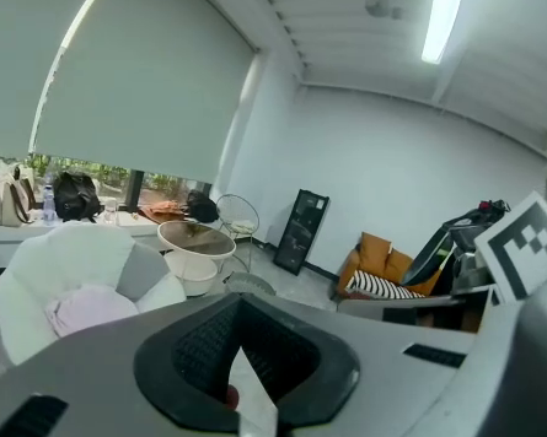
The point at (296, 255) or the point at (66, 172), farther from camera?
The point at (296, 255)

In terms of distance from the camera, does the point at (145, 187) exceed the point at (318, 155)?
Nope

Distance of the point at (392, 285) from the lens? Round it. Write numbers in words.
One hundred ninety-seven centimetres

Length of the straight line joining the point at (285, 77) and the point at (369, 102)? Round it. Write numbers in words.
One hundred twenty-five centimetres

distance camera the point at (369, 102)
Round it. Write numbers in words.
Two hundred thirty-four centimetres

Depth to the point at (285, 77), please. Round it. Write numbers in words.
Two hundred twenty-four centimetres

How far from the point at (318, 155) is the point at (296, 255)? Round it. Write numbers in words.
One hundred forty-five centimetres

